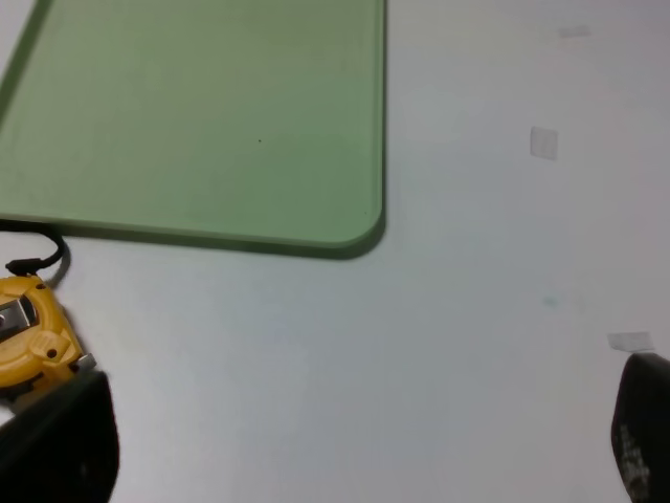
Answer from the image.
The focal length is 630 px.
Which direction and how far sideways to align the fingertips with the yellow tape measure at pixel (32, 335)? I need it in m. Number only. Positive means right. -0.16
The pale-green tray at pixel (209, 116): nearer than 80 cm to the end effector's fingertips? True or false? True.
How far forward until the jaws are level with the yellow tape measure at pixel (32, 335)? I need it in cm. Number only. 19
